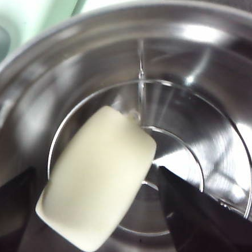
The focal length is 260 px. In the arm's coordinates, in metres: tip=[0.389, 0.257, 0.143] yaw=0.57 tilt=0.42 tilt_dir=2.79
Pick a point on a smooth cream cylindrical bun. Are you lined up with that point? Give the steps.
Smooth cream cylindrical bun: pixel (96, 199)
Going straight down, the gripper lands at: (97, 175)
Gap right in the picture ≈ 0.005 m
Gap up in the picture ≈ -0.004 m
Picture right, in the arm's axes = (cos(yaw), sin(yaw)) = (cos(0.57), sin(0.57)) = (0.842, 0.540)
Picture up, in the arm's axes = (-sin(yaw), cos(yaw)) = (-0.540, 0.842)
Move = gap right × picture right + gap up × picture up = 0.005 × (0.842, 0.540) + (-0.004) × (-0.540, 0.842) = (0.006, -0.001) m
Target = tip + move = (0.389, 0.257) + (0.006, -0.001) = (0.395, 0.256) m
Length of the move = √(0.006² + (-0.001)²) = 0.006 m
Lined up (within 0.02 m)? 0.006 < 0.02, so yes
